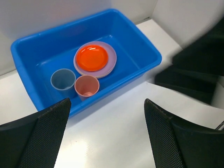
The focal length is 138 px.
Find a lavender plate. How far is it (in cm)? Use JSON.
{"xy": [111, 62], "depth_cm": 66.5}
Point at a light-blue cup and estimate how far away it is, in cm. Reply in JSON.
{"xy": [63, 79], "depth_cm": 55.8}
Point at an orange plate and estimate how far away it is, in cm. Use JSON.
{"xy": [92, 57], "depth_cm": 66.9}
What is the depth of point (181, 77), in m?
0.153
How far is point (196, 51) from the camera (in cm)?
13.1
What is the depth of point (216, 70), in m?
0.128
